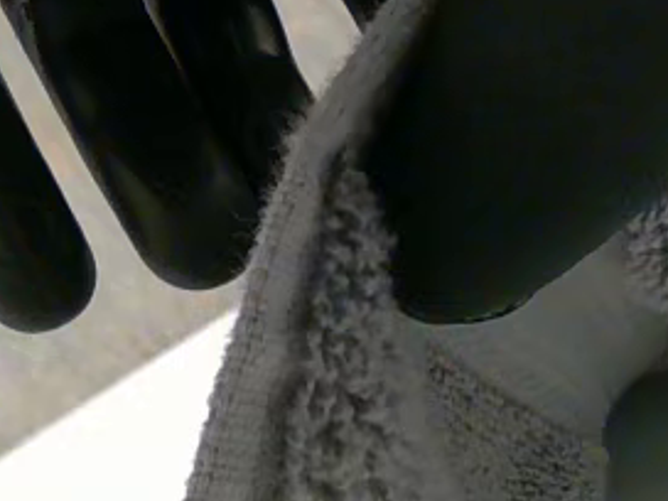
> how far away is the spot at 109,293 from the camera in this shot
Use cm. Round it. Leave out the unit.
64
> how far away is the spot at 65,477 from the camera in this shot
Use cm. Round it. Leave out the unit.
54
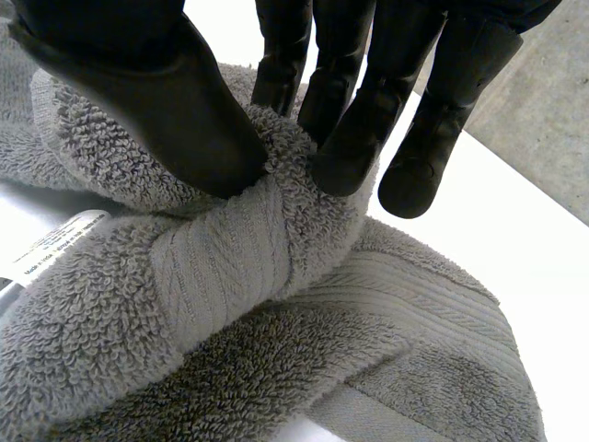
> how far away is the spot at 529,203 from the camera in this shot
Use cm. Round it. Leave out the unit.
54
> how far away is the spot at 571,300 from the camera in this shot
Use cm. Round it. Leave out the unit.
43
